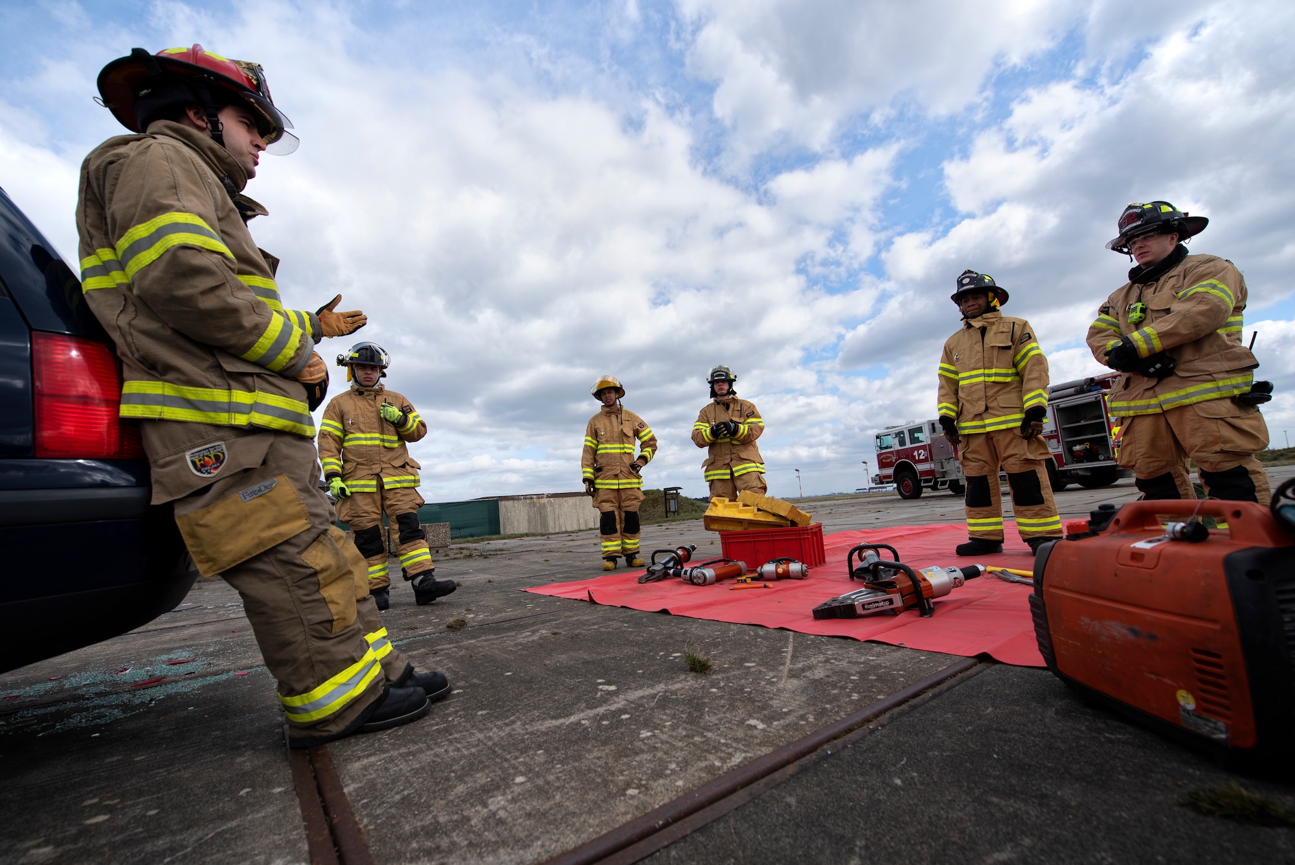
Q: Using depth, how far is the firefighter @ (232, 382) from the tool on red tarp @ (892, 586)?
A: Best guess: 235.9 cm.
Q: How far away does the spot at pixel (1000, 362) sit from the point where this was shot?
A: About 396.4 cm from the camera.
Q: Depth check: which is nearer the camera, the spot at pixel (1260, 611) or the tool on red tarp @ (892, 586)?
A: Pretty sure it's the spot at pixel (1260, 611).
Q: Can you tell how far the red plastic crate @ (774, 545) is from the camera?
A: The camera is 397.8 cm from the red plastic crate @ (774, 545).
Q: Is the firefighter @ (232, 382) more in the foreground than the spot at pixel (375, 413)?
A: yes
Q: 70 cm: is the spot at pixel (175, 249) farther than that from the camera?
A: yes
